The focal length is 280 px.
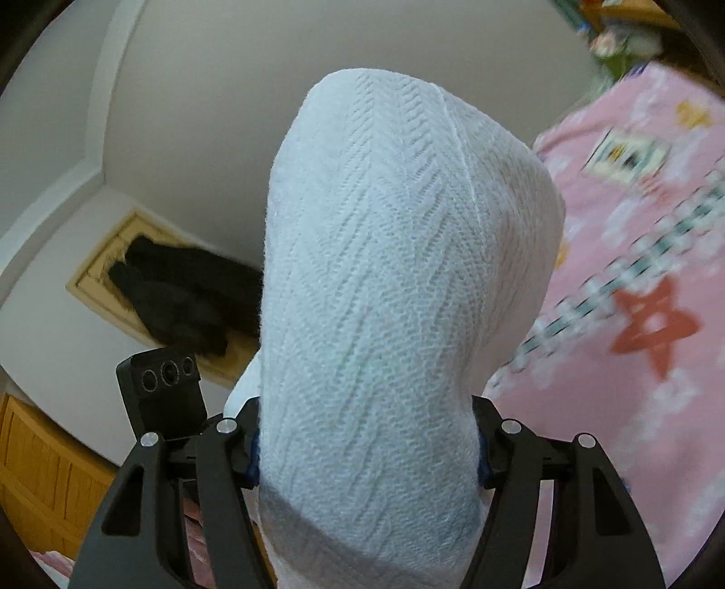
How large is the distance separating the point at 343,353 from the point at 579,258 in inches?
19.75

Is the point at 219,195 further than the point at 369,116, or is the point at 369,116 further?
the point at 219,195

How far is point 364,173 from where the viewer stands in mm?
88

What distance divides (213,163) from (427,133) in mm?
1822

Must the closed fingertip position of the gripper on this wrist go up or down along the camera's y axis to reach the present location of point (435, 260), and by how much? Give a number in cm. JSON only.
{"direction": "up", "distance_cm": 4.9}

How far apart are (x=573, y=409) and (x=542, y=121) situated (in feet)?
5.115

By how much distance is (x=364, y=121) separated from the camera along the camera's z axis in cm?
9.3

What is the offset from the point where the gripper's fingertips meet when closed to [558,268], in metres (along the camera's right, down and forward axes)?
(0.354, -0.095, 0.288)

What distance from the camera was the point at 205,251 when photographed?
165.8 cm

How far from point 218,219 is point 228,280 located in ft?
1.629

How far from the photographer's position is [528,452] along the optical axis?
0.063 m

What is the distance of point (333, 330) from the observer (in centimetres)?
7.8

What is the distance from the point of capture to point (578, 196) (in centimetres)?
41.5

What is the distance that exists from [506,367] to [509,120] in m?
1.400

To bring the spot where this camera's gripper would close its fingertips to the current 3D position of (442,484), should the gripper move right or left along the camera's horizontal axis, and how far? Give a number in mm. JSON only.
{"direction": "right", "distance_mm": 22}

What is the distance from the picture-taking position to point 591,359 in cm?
30.3

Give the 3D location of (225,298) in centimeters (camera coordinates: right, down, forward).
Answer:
(-87.2, -1.1, 157.0)

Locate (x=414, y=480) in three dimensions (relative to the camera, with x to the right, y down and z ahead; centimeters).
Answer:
(1.4, 5.2, 6.7)

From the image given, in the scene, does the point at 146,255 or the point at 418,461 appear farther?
the point at 146,255

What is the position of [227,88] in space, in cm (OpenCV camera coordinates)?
(-75.6, -116.2, 103.5)

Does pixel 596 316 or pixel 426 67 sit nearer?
pixel 596 316

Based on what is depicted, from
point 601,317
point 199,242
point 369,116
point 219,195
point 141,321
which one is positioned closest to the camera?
point 369,116

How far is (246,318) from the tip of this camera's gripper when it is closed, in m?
1.706

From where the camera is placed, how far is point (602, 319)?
1.012ft

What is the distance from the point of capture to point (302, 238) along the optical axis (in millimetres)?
89

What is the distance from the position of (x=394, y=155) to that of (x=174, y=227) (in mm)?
2334

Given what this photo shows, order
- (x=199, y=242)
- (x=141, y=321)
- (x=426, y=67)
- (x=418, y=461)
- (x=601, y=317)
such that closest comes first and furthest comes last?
1. (x=418, y=461)
2. (x=601, y=317)
3. (x=426, y=67)
4. (x=141, y=321)
5. (x=199, y=242)
